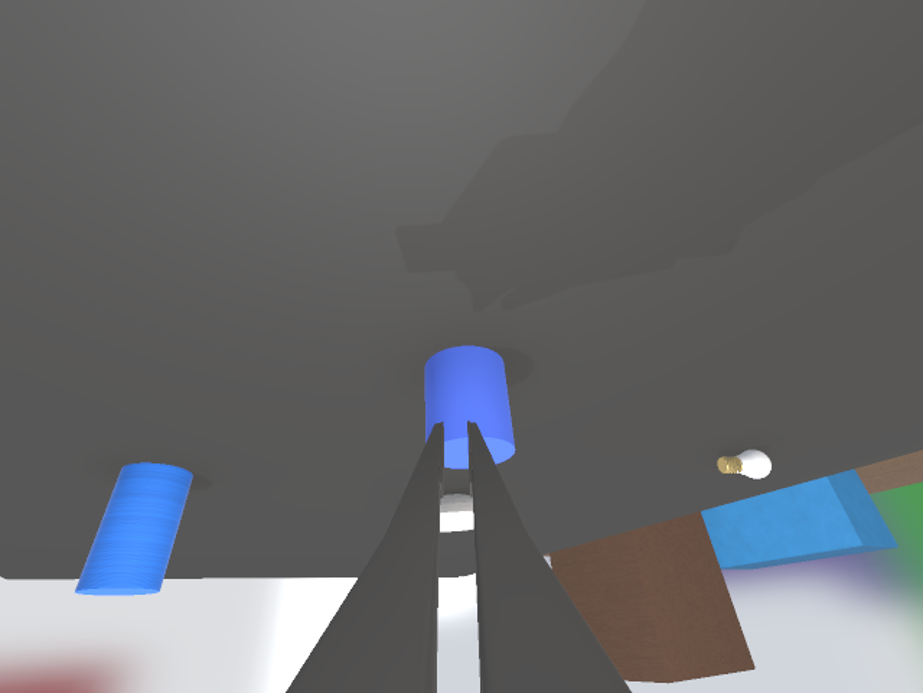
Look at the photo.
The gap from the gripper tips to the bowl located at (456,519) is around 370 millimetres.
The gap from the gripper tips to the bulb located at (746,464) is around 332 millimetres.
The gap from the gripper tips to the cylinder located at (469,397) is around 45 millimetres.
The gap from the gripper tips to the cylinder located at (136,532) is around 285 millimetres.
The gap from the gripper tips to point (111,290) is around 148 millimetres.
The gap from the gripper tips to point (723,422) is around 262 millimetres.
